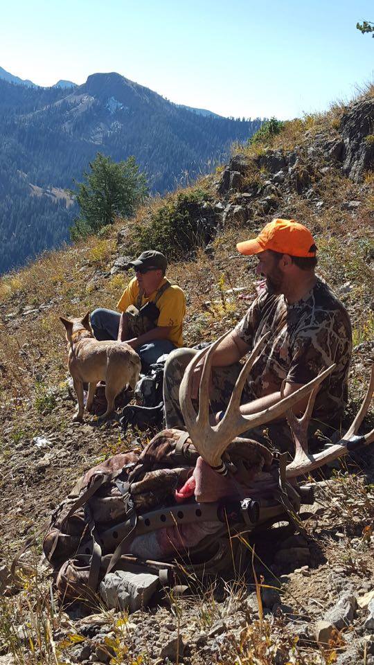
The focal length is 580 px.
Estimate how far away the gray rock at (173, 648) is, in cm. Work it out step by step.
Endpoints: (178, 634), (178, 662)
Actual size ≈ 11.7 cm
Size in pixels = 662 - 634 = 28 px
Depth = focal length * actual size / size in pixels = 580 * 11.7 / 28 = 242.4 cm
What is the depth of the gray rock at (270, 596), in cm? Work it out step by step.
Endpoints: (270, 587), (270, 609)
Actual size ≈ 9.8 cm
Size in pixels = 609 - 587 = 22 px
Depth = focal length * actual size / size in pixels = 580 * 9.8 / 22 = 258.4 cm
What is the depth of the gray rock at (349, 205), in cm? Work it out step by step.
Endpoints: (341, 207), (360, 204)
Actual size ≈ 34.2 cm
Size in pixels = sqrt((360 - 341)^2 + (207 - 204)^2) = 19 px
Depth = focal length * actual size / size in pixels = 580 * 34.2 / 19 = 1044.0 cm
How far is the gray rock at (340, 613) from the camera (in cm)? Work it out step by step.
Endpoints: (355, 596), (331, 624)
Actual size ≈ 14.4 cm
Size in pixels = sqrt((355 - 331)^2 + (624 - 596)^2) = 37 px
Depth = focal length * actual size / size in pixels = 580 * 14.4 / 37 = 225.7 cm
